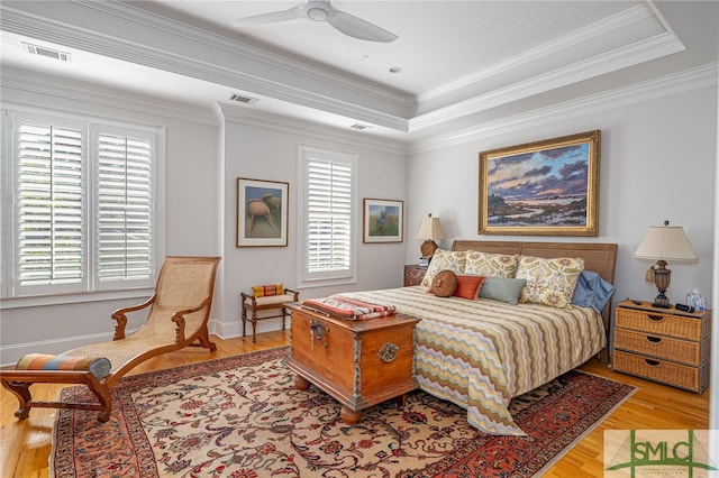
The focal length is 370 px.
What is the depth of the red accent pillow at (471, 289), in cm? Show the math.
Endpoints: (456, 279), (485, 279)
True size ≈ 29.2 cm
Apparent size = 485 - 456 = 29 px
Depth = focal length · true size / apparent size = 370 · 29.2 / 29 = 372.6 cm
